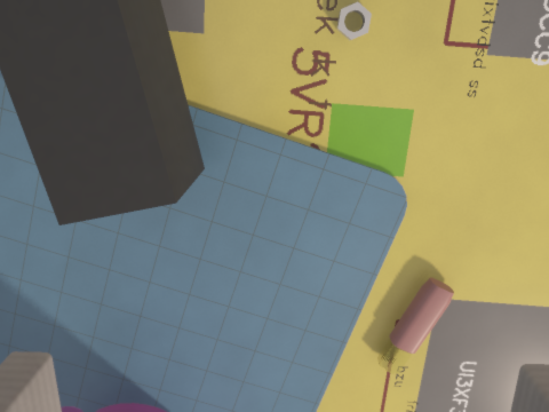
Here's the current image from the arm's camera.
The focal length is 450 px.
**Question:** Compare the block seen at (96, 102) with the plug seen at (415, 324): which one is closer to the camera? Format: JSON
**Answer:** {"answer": "block"}

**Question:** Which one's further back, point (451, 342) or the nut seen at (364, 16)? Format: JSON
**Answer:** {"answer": "point (451, 342)"}

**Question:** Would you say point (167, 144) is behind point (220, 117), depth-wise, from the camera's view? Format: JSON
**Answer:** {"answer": false}

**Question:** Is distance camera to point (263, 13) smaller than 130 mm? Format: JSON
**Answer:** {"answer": false}

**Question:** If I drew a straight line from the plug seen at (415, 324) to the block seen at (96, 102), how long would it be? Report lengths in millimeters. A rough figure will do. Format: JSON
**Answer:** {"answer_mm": 176}

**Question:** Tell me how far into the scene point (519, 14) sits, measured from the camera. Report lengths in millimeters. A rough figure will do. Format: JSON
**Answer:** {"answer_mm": 189}

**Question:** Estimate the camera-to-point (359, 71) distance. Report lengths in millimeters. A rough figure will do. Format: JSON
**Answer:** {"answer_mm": 199}

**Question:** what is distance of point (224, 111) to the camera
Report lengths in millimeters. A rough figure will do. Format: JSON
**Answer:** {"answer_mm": 207}

